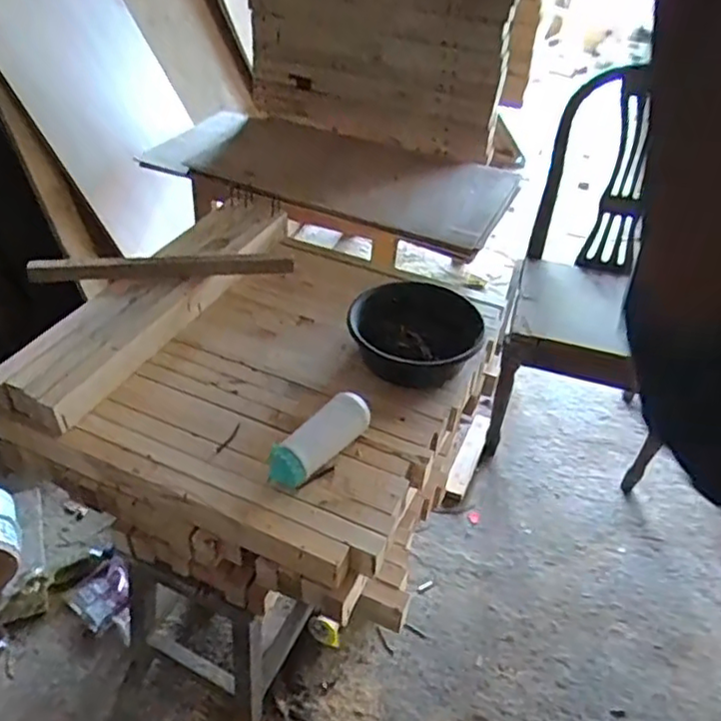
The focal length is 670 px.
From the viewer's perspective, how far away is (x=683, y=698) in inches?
60.46

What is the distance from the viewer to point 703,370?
325mm

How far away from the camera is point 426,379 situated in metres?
1.18

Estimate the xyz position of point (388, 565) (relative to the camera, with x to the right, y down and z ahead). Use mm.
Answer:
(45, 323, 1048)

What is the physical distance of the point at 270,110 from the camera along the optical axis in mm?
2345

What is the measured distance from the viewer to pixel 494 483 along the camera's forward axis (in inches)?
77.61

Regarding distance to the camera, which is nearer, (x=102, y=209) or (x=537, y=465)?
(x=537, y=465)

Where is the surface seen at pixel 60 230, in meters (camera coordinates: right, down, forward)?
(-0.919, -0.399, 2.038)

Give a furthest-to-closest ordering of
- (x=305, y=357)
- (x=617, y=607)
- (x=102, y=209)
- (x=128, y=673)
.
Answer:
1. (x=102, y=209)
2. (x=617, y=607)
3. (x=128, y=673)
4. (x=305, y=357)

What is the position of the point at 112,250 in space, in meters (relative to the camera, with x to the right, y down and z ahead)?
(-0.765, -0.340, 2.052)

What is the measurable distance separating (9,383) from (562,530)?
56.63 inches

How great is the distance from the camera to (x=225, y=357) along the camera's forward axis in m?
1.25

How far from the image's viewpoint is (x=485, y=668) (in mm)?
1545

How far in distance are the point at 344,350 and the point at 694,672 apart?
45.58 inches

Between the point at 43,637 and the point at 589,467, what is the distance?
1.56 m

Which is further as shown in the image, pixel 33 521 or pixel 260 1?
pixel 260 1

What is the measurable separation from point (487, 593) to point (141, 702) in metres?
0.85

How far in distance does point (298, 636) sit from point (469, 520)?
574 millimetres

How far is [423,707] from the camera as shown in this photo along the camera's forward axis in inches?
58.18

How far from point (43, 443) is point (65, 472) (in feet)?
0.21

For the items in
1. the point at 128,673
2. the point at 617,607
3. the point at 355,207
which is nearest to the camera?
the point at 128,673

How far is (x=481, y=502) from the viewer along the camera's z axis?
6.257ft

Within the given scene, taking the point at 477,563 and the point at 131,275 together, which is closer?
the point at 131,275
